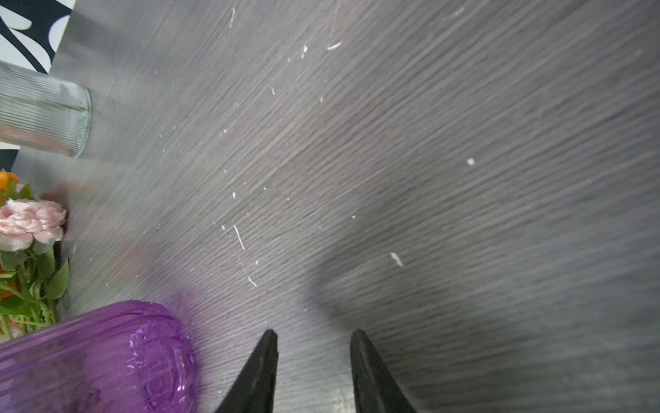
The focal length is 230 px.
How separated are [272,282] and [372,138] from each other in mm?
86

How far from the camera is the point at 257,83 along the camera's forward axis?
13.8cm

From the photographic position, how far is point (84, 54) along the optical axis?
30.7 cm

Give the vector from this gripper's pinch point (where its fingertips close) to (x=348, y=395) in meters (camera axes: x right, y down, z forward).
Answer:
(0.014, 0.026, 0.007)

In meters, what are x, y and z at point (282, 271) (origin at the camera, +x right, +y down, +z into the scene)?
(-0.019, 0.032, 0.123)

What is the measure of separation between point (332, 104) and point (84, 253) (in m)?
0.344

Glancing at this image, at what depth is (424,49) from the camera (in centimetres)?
9.1

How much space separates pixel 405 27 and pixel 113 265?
0.995ft

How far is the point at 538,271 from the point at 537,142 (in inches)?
1.49

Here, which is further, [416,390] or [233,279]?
[233,279]

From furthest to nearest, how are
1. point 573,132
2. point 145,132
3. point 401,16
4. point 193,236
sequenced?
1. point 145,132
2. point 193,236
3. point 401,16
4. point 573,132

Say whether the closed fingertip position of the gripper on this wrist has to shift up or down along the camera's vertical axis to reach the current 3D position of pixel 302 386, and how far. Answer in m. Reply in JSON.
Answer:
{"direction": "down", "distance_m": 0.031}

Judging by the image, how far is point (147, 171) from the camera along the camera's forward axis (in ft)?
0.668

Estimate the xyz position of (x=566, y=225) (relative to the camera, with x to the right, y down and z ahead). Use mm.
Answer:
(74, 5, 69)

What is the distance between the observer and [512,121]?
0.250 ft

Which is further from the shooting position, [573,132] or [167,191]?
[167,191]

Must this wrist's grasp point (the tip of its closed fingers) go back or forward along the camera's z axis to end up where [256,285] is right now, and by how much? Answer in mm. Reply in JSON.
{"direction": "forward", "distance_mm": 37}

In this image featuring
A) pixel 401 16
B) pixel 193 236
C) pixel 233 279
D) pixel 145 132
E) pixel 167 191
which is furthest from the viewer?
pixel 145 132

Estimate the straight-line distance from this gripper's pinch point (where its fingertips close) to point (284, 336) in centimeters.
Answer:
3.3

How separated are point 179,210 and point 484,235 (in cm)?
18.8

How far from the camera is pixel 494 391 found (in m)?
0.076

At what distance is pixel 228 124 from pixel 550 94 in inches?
6.03

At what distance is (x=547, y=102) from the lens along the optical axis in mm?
72

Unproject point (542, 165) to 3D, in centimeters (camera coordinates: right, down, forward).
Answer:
(7.0, -1.2, 7.2)

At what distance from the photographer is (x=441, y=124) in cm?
8.7

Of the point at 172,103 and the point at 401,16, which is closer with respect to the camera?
the point at 401,16

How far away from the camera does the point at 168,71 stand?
19.2 centimetres
